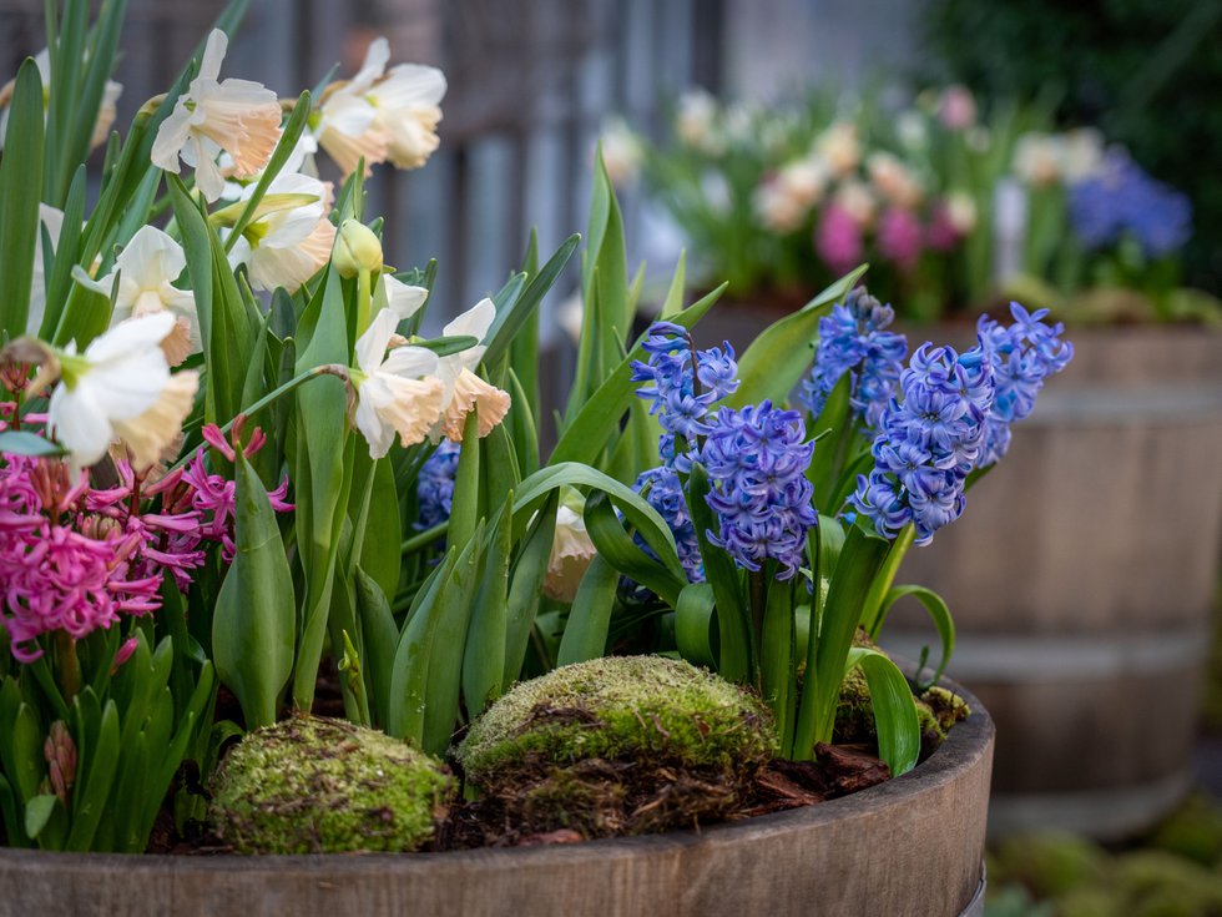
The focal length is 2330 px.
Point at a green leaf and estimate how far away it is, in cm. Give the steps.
Position in the image: (321, 473)
Edges: (306, 709), (328, 271)
Apparent span = √((328 - 306)² + (709 - 271)²) = 439 px
Physical span ≈ 23.2 cm
Distance = focal length × physical span / apparent span = 2330 × 23.2 / 439 = 123.1 cm
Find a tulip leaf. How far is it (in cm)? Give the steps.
Position in the image: (254, 605)
Edges: (240, 453), (254, 727)
Apparent span = √((254 - 240)² + (727 - 453)²) = 274 px
Physical span ≈ 14.6 cm
Distance = focal length × physical span / apparent span = 2330 × 14.6 / 274 = 124.2 cm
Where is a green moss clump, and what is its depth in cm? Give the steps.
Position in the image: (616, 749)
Edges: (461, 764), (773, 731)
Apparent span = √((773 - 461)² + (764 - 731)²) = 314 px
Physical span ≈ 16.4 cm
Distance = focal length × physical span / apparent span = 2330 × 16.4 / 314 = 121.7 cm
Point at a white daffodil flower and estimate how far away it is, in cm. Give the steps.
Position in the image: (218, 125)
Edges: (196, 185), (227, 39)
Apparent span = √((227 - 196)² + (185 - 39)²) = 149 px
Physical span ≈ 8.0 cm
Distance = focal length × physical span / apparent span = 2330 × 8.0 / 149 = 125.1 cm
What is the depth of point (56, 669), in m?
1.189
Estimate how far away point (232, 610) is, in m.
1.232
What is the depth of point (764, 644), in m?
1.314
